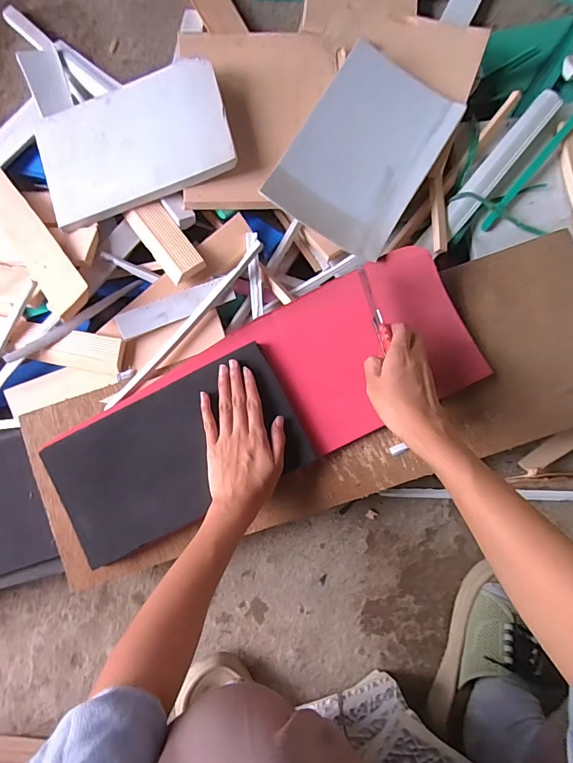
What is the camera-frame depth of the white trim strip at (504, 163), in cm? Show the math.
Edges: (556, 93), (449, 226)
True size across the view ≈ 21.4 cm
Size in pixels = √((556 - 449)² + (226 - 93)²) = 171 px
Focal length ≈ 400 px
Depth = focal length · true size / size in pixels = 400 · 21.4 / 171 = 50.1 cm
